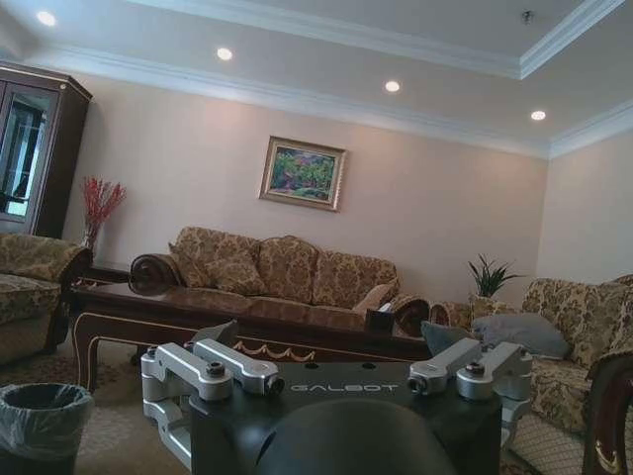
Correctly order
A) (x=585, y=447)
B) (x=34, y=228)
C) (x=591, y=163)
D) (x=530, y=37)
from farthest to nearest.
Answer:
1. (x=591, y=163)
2. (x=34, y=228)
3. (x=530, y=37)
4. (x=585, y=447)

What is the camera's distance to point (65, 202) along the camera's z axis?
145.13 inches

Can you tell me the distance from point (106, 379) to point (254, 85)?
302.4cm

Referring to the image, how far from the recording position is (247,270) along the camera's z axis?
3.354 m

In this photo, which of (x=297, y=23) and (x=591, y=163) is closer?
(x=297, y=23)

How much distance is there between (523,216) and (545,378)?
2865mm

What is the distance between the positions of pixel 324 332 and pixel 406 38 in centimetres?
247.3

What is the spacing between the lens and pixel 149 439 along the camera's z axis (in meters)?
1.504

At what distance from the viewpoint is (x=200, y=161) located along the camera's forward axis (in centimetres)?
386.9

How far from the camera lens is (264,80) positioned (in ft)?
12.704

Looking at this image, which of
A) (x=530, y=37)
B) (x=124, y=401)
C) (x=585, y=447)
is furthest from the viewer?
(x=530, y=37)

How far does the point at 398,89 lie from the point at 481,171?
1293 millimetres

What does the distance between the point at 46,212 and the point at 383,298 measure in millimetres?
3029

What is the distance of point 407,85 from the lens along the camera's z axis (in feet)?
11.504

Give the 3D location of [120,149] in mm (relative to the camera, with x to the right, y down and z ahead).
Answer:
(-1884, -907, 3812)

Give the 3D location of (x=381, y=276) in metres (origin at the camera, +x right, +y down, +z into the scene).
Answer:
(0.653, 0.325, 3.591)

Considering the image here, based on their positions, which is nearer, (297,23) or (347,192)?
(297,23)

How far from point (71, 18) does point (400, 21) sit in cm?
277.5

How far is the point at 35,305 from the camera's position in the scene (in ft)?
6.411

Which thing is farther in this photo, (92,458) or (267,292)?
(267,292)

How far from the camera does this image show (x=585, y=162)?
144.10 inches

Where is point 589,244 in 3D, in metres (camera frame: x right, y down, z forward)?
(2.489, 0.030, 3.411)

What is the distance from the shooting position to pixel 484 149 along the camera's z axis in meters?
4.116
